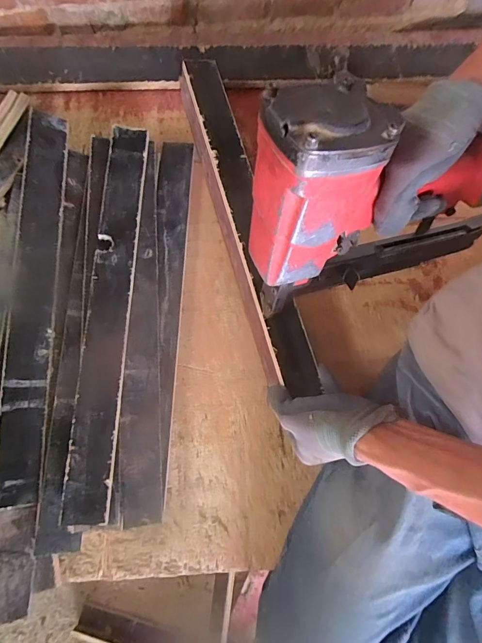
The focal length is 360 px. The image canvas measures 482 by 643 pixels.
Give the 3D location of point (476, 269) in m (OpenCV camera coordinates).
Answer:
(0.233, -0.051, 0.362)

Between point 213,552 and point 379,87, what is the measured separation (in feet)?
2.308

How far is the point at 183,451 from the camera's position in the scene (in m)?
0.458

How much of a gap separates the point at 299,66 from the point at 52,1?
16.22 inches

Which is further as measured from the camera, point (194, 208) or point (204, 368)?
point (194, 208)

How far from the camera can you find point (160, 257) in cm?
48.0

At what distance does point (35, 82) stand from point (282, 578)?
770 millimetres

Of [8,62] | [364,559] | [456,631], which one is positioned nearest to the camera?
[364,559]

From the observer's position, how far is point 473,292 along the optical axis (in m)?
0.353

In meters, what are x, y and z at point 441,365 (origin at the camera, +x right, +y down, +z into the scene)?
(0.208, 0.046, 0.377)

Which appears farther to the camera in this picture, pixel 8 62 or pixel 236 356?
pixel 8 62

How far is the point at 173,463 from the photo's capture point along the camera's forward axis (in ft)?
1.495

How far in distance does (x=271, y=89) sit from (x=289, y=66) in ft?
1.447

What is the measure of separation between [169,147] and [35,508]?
1.613 ft

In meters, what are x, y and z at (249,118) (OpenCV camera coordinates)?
(0.013, -0.323, 0.579)

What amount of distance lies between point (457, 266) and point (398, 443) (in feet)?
1.144

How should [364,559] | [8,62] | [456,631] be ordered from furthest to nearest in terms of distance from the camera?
[8,62]
[456,631]
[364,559]

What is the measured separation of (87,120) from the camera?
0.565m

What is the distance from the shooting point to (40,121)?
0.500m

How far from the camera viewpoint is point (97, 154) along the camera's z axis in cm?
49.5

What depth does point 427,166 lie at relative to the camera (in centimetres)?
27.1

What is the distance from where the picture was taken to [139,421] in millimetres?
434

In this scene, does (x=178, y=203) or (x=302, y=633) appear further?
(x=178, y=203)
